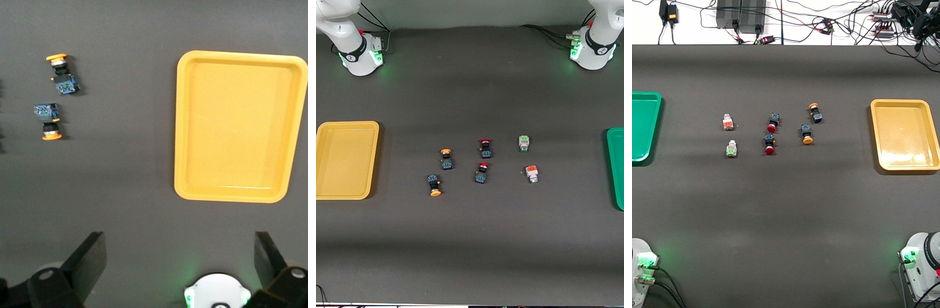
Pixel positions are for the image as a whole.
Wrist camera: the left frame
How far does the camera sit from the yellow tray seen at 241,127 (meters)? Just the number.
0.578

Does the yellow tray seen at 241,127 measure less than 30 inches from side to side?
Yes.

